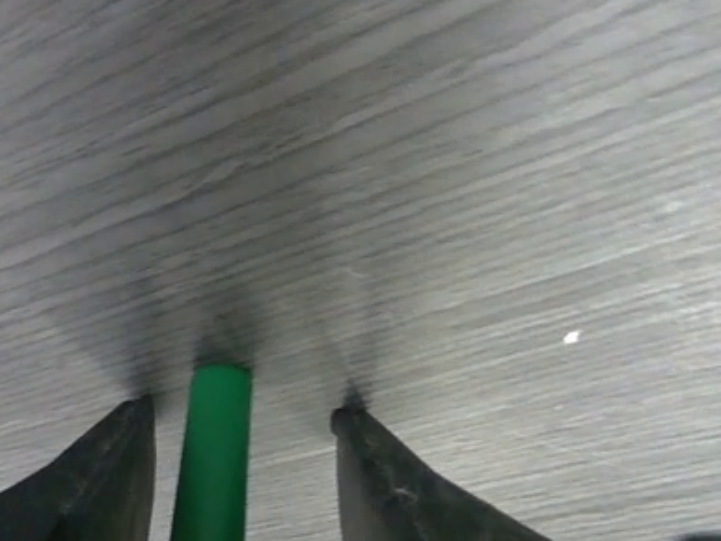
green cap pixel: [209, 495]
